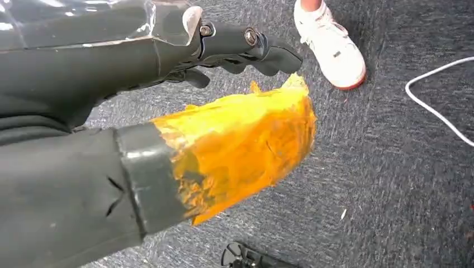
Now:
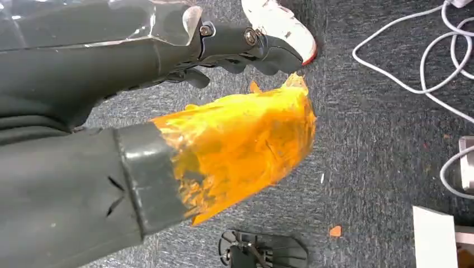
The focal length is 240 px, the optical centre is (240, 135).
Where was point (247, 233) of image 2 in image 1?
[253, 251]
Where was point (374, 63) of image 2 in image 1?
[428, 102]
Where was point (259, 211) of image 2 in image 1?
[270, 231]
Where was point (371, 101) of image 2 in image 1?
[417, 144]
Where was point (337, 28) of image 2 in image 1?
[394, 56]
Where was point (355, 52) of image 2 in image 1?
[409, 85]
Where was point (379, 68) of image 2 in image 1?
[433, 109]
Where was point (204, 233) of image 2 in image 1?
[210, 239]
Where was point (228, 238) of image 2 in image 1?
[234, 250]
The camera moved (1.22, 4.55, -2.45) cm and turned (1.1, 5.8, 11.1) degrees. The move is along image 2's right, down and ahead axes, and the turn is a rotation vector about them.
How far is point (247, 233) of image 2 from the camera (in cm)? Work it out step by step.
Same point in image 1: (253, 251)
Lens distortion: small
With the camera's turn undone = (253, 251) rotated by (-1.1, -5.8, -11.1) degrees = (251, 254)
Shift in y = 254 - 233 = 21 px
Pixels from centre = 254 - 135 = 119 px
Depth = (focal length * move down - pixels from centre * move ahead) / shift = (240 * 4.55 - 119 * (-2.45)) / 21 = (1092 - (-291.55)) / 21 = 1383.55 / 21 = 65.9 cm
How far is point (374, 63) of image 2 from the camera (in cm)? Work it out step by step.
Same point in image 1: (428, 102)
Lens distortion: small
With the camera's turn undone = (428, 102) rotated by (-1.1, -5.8, -11.1) degrees = (383, 78)
Shift in y = 78 - 63 = 15 px
Pixels from centre = 78 - 135 = -57 px
Depth = (focal length * move down - pixels from centre * move ahead) / shift = (240 * 4.55 - (-57) * (-2.45)) / 15 = (1092 - 139.65) / 15 = 952.35 / 15 = 63.5 cm
